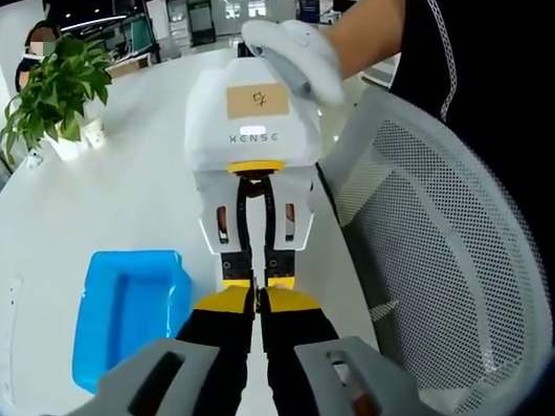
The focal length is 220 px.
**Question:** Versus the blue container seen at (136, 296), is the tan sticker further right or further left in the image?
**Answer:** right

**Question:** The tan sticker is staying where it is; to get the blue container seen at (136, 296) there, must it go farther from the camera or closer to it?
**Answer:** closer

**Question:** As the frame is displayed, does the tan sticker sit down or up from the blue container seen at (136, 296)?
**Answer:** up

